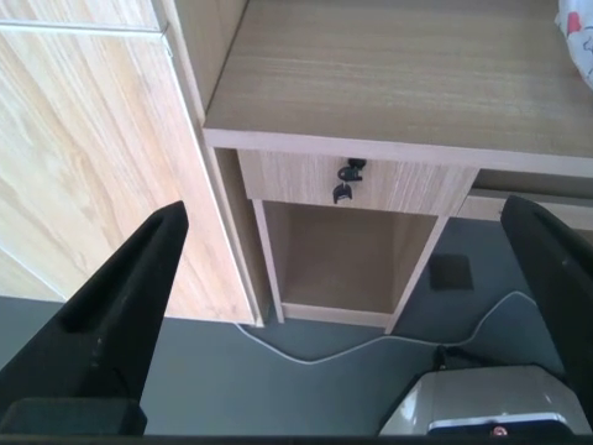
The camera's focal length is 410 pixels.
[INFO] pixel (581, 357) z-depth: 3.7 in
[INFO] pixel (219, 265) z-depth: 29.2 in
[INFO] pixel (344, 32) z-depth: 22.1 in
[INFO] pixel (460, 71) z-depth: 20.2 in
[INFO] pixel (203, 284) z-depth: 32.1 in
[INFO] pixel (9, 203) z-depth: 25.3 in
